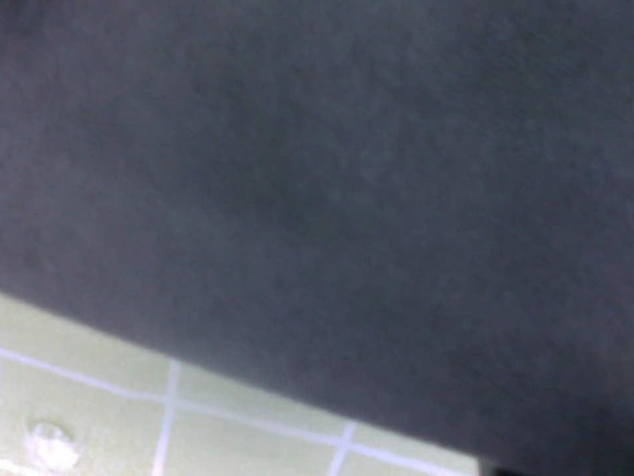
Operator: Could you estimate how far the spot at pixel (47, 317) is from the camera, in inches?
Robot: The depth is 6 inches.
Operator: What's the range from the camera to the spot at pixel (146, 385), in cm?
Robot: Close to 16 centimetres.
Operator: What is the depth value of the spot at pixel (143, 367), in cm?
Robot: About 16 centimetres from the camera.
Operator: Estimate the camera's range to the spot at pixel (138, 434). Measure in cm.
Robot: It's about 17 centimetres away.
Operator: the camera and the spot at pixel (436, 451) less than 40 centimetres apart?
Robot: yes
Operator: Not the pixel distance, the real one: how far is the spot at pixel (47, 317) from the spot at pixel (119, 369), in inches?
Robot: Around 1 inch, point to point.
